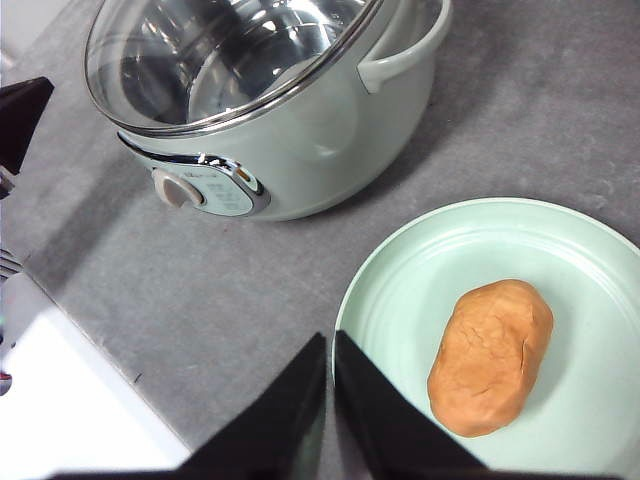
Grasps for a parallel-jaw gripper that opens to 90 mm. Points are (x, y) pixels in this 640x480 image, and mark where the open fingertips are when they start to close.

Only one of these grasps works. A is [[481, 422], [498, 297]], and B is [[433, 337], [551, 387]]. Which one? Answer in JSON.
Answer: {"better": "B", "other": "too_narrow"}

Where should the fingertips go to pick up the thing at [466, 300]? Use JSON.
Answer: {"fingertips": [[430, 333], [558, 383]]}

